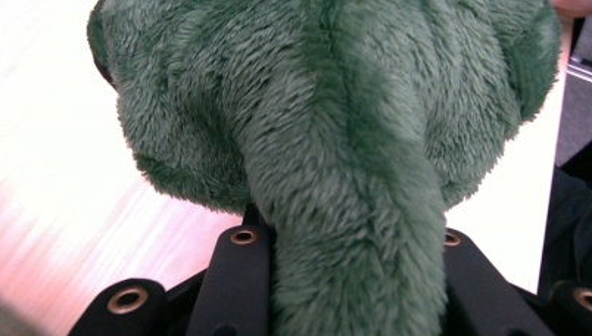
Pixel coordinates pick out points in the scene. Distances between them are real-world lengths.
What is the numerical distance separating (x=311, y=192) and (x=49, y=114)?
1.025ft

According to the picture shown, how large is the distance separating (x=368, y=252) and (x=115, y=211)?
0.806 ft

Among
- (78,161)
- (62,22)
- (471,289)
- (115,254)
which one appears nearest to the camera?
(471,289)

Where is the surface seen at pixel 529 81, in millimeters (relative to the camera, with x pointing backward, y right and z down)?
(-84, 62, -23)

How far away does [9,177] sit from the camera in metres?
0.257

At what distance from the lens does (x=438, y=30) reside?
0.076m

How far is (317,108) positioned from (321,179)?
0.050ft

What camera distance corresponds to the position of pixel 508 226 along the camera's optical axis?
0.261m

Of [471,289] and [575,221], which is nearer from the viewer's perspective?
[471,289]

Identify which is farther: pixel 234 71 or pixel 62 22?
pixel 62 22

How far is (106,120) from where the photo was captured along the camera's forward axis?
0.281 metres

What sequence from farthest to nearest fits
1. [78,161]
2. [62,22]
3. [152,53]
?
1. [62,22]
2. [78,161]
3. [152,53]

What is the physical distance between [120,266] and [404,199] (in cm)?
23.8

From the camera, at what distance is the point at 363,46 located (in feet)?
0.232

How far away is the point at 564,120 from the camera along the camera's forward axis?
1.041 metres

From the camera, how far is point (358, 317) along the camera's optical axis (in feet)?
0.189

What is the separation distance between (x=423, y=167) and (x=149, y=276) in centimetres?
22.7

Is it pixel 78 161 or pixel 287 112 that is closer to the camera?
pixel 287 112

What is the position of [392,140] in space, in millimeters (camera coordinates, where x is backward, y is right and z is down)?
(-67, 20, -6)

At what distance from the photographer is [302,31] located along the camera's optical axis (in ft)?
0.237

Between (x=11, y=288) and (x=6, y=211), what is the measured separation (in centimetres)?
5.9

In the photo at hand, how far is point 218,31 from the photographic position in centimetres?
7.7

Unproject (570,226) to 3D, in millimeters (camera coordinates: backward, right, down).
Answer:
(-346, 301, 64)
